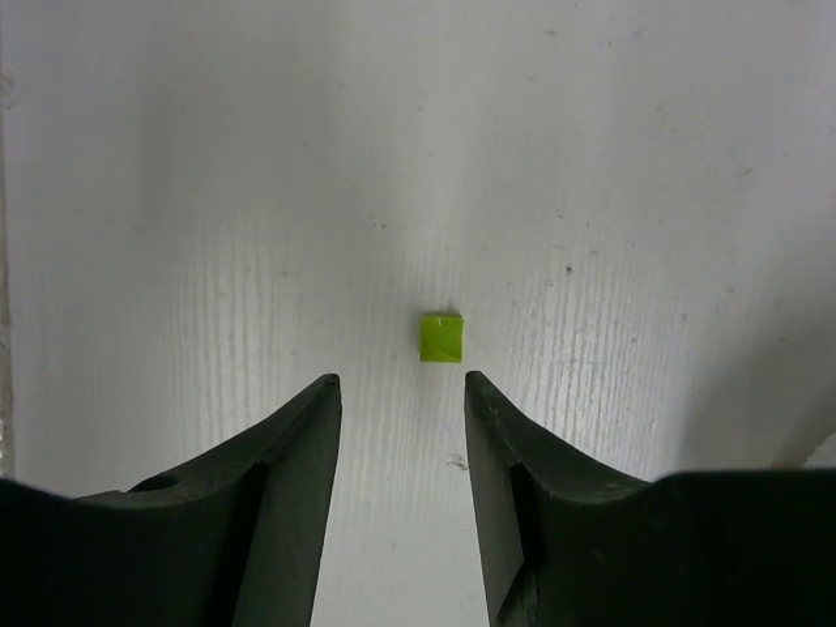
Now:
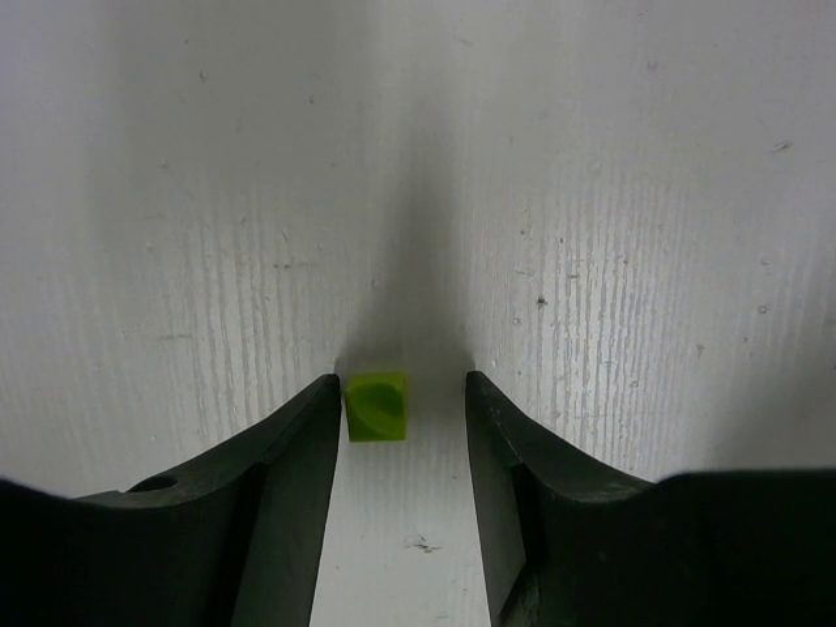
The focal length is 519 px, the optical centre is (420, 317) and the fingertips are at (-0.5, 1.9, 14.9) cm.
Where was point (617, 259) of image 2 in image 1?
[626, 242]
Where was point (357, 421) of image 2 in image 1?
[426, 344]
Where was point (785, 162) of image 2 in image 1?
[749, 182]
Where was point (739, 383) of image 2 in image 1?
[712, 346]
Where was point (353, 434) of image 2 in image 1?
[423, 355]
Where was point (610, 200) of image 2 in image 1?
[624, 197]
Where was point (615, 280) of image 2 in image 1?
[624, 257]
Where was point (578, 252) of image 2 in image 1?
[599, 234]
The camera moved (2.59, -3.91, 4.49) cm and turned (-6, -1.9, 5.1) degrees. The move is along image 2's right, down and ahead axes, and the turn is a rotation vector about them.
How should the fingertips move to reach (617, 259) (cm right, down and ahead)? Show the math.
In image 1: (626, 242)
Lens distortion: small
Corrected for the turn = (626, 242) rotated by (6, 1.9, -5.1) degrees = (641, 164)
Disparity in y = 164 − 259 = -95 px
Pixels from centre = 164 − 317 = -153 px
Depth = (focal length × move down − pixels from centre × move ahead) ÷ disparity = (519 × (-3.91) − (-153) × 4.49) ÷ (-95) = (-2029.29 − (-686.97)) ÷ (-95) = -1342.32 ÷ (-95) = 14.1 cm
Right of the camera = (x − centre x) × depth ÷ focal length = (617 − 420) × 14.1 ÷ 519 = 5.4 cm
Down from the camera = (y − centre y) × depth ÷ focal length = (259 − 317) × 14.1 ÷ 519 = -1.6 cm
From the fingertips = (right, down, depth) − fingertips = (5.4, -1.6, 14.1) − (-0.5, 1.9, 14.9) = (5.9, -3.5, -0.8) cm
Is that point where the fingertips would close? no
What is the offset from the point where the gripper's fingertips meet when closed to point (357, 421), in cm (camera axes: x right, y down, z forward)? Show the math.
In image 1: (426, 344)
Lens distortion: small
Corrected for the turn = (426, 344) rotated by (6, 1.9, -5.1) degrees = (443, 288)
Disparity in y = 288 − 421 = -133 px
Pixels from centre = 288 − 317 = -29 px
Depth = (focal length × move down − pixels from centre × move ahead) ÷ disparity = (519 × (-3.91) − (-29) × 4.49) ÷ (-133) = (-2029.29 − (-130.21)) ÷ (-133) = -1899.08 ÷ (-133) = 14.3 cm
Right of the camera = (x − centre x) × depth ÷ focal length = (357 − 420) × 14.3 ÷ 519 = -1.7 cm
Down from the camera = (y − centre y) × depth ÷ focal length = (421 − 317) × 14.3 ÷ 519 = 2.9 cm
From the fingertips = (right, down, depth) − fingertips = (-1.7, 2.9, 14.3) − (-0.5, 1.9, 14.9) = (-1.2, 1.0, -0.6) cm
Is that point where the fingertips would close? yes
